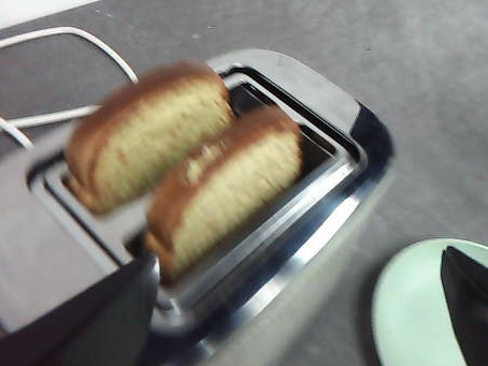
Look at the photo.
**Question:** displacement to the plate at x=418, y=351, fingertip origin, gripper axes
Measure in m. Tell me briefly.
**Answer:** Move 0.101 meters right, 0.247 meters down and 0.232 meters forward.

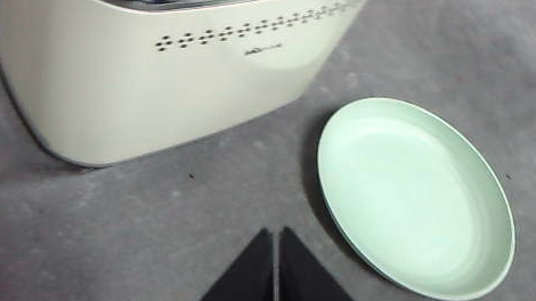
**Question:** displacement to the toaster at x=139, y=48, fingertip origin, gripper axes
Measure in m. Tell me briefly.
**Answer:** Move 0.075 meters left, 0.008 meters up and 0.170 meters forward.

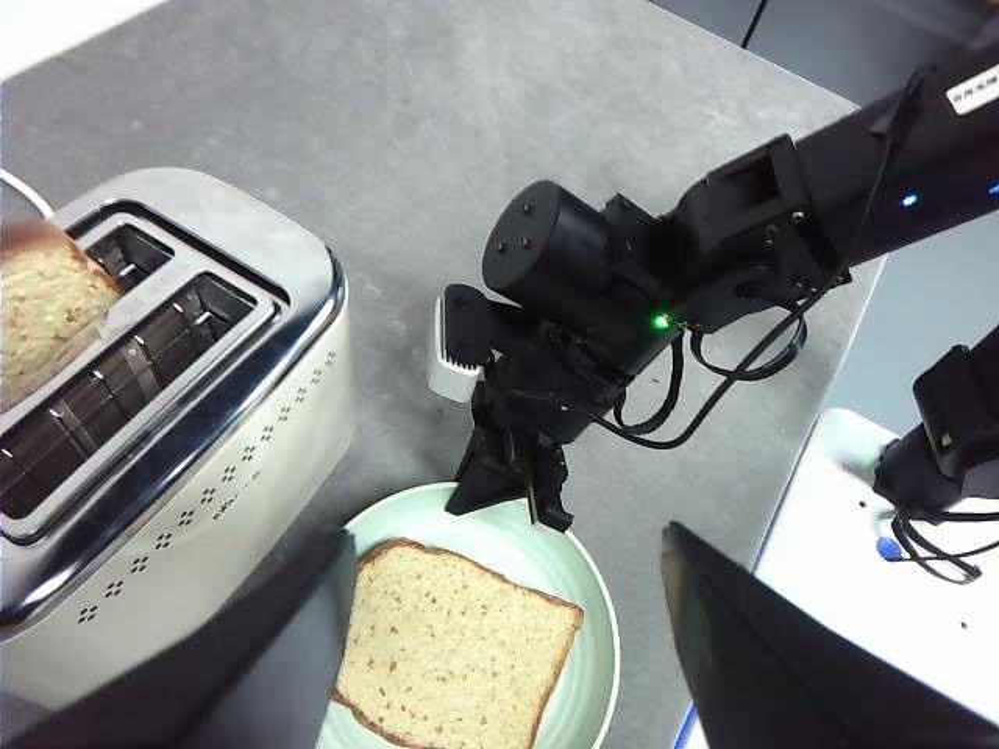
**Question:** displacement to the plate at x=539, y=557, fingertip origin, gripper axes
Measure in m. Tell me briefly.
**Answer:** Move 0.018 meters right, 0.209 meters down and 0.295 meters forward.

